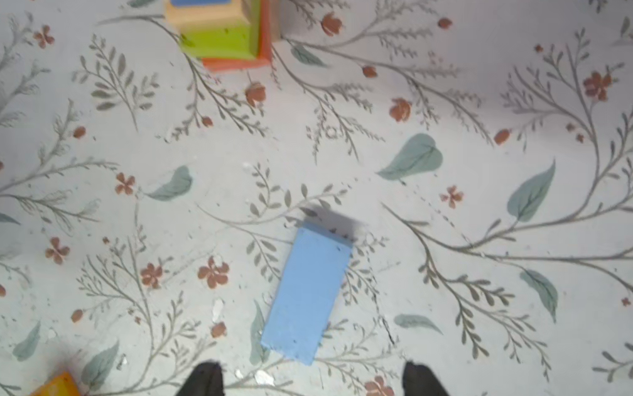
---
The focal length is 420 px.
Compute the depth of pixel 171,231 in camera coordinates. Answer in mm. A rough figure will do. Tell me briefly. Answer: Somewhere near 237 mm.
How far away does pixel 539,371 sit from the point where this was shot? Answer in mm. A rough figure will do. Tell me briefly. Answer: The camera is 224 mm from pixel 539,371.
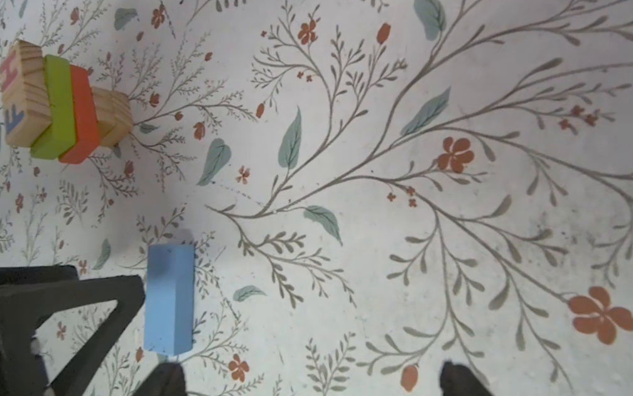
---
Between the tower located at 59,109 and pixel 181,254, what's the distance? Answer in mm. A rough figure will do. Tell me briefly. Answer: ~122 mm
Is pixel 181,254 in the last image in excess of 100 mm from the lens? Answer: yes
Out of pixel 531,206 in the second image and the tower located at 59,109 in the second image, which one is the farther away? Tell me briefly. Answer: The tower located at 59,109 in the second image, it's more distant.
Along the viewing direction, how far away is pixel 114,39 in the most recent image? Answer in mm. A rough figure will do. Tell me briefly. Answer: 337 mm.
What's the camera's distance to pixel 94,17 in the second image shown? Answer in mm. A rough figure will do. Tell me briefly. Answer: 355 mm.
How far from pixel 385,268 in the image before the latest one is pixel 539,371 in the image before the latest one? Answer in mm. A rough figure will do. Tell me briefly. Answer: Roughly 90 mm in a straight line.
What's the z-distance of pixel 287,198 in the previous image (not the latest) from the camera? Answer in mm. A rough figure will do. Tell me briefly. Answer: About 229 mm from the camera.
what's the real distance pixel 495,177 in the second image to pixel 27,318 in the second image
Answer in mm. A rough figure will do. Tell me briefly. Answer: Estimated: 203 mm.
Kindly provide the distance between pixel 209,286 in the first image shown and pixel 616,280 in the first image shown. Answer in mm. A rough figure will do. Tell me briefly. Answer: Estimated: 209 mm.
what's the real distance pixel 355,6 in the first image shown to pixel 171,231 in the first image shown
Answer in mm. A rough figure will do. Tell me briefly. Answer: They're about 152 mm apart.
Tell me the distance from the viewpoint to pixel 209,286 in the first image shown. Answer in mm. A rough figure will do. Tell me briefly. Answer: About 238 mm from the camera.
